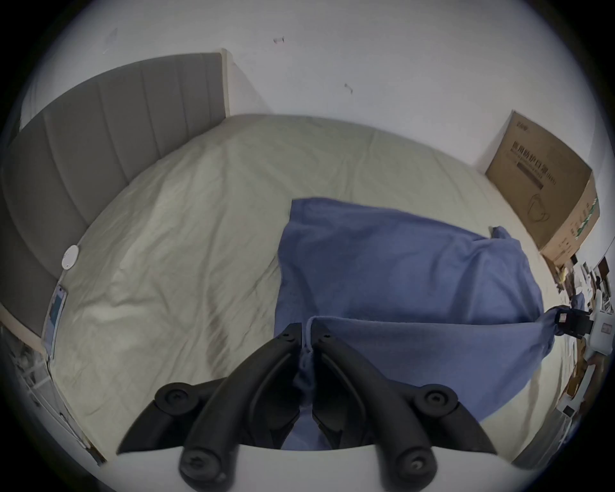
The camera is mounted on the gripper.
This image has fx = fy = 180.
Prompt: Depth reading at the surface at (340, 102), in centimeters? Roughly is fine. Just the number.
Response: 66

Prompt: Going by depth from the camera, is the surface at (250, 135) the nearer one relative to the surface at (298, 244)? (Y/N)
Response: N

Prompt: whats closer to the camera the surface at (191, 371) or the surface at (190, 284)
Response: surface at (191, 371)

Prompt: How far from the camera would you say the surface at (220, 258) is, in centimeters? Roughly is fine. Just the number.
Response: 21

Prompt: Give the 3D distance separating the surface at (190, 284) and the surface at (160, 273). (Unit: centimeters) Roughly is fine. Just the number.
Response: 5

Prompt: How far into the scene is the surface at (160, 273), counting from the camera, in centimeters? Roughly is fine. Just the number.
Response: 18

